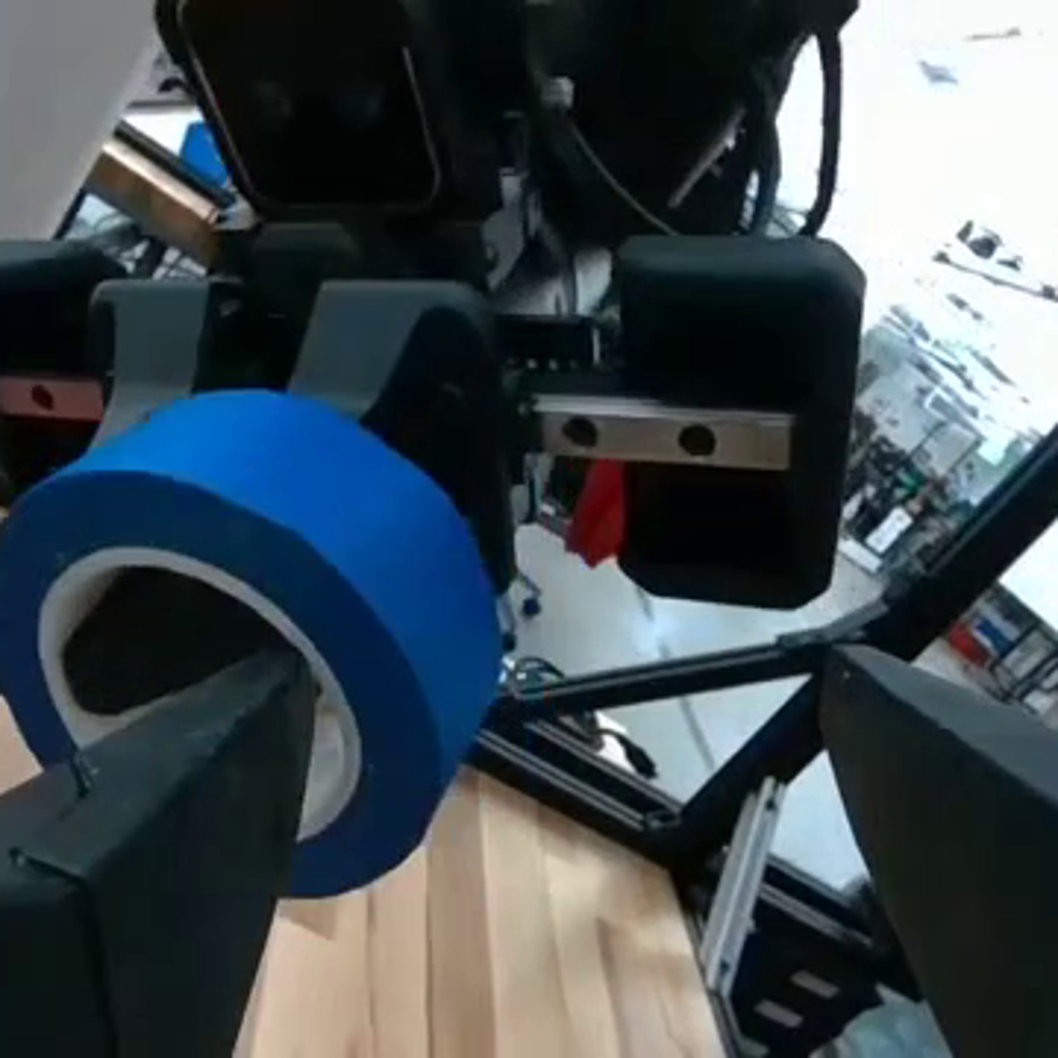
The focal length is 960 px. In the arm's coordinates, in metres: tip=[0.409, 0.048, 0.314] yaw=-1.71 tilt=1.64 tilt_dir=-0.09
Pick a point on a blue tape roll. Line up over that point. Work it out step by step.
Blue tape roll: pixel (248, 495)
Spot straight below the gripper: below the image
Error right in the image ≈ -0.043 m
Error up in the image ≈ -0.002 m
Image right, in the arm's axes = (cos(yaw), sin(yaw)) = (cos(-1.71), sin(-1.71)) = (-0.139, -0.990)
Image up, in the arm's axes = (-sin(yaw), cos(yaw)) = (0.990, -0.139)
Move = error right × image right + error up × image up = -0.043 × (-0.139, -0.990) + (-0.002) × (0.990, -0.139) = (0.004, 0.043) m
Target = tip + move = (0.409, 0.048) + (0.004, 0.043) = (0.413, 0.091) m
Distance to move = √(0.004² + 0.043²) = 0.043 m
Already lined up (within 0.02 m)? 0.043 ≥ 0.02, so no
